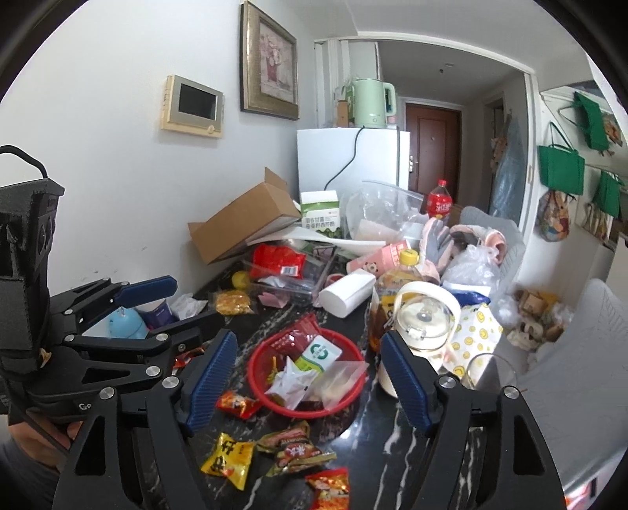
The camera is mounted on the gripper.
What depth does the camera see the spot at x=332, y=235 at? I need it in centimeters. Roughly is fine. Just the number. 80
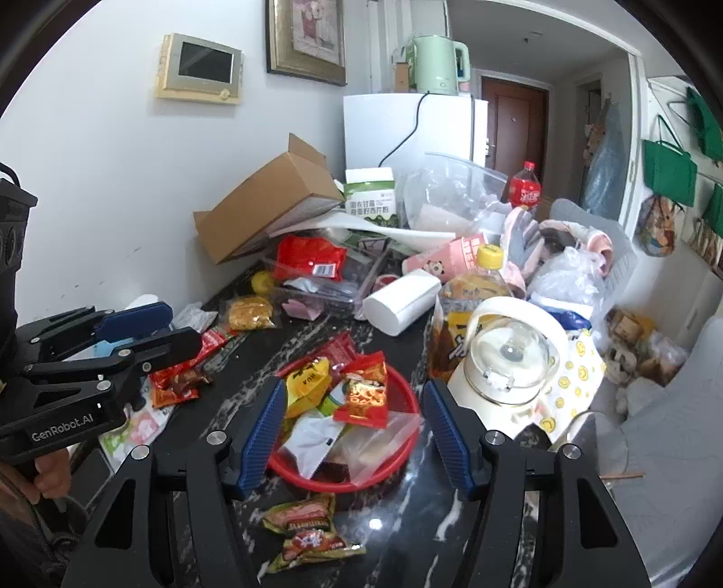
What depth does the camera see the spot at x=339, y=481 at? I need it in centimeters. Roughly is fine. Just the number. 25
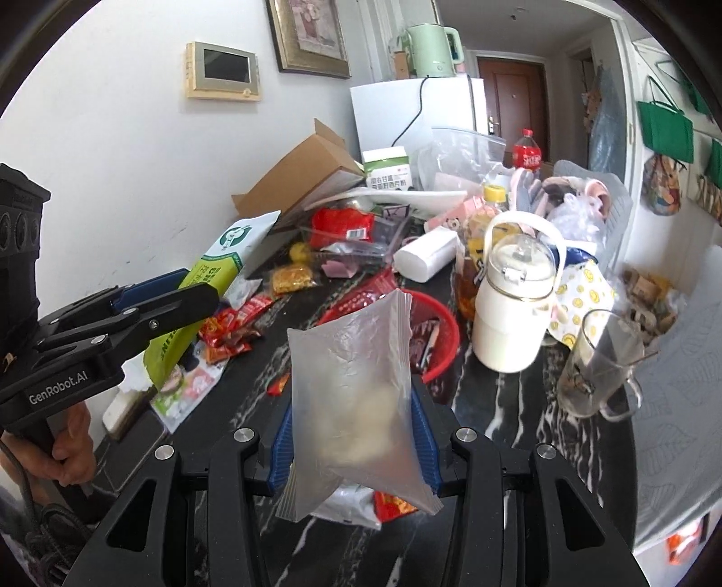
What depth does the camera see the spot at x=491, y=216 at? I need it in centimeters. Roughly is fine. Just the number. 31
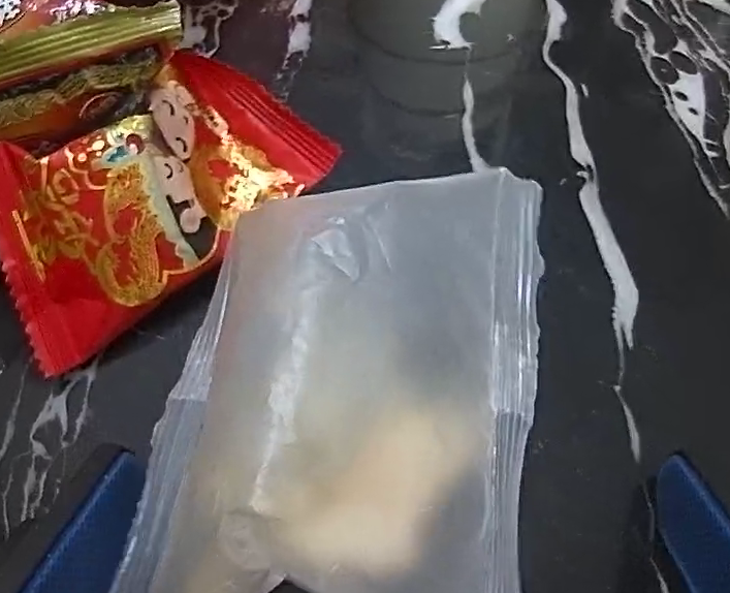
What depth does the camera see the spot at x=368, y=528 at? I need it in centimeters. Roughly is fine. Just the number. 11
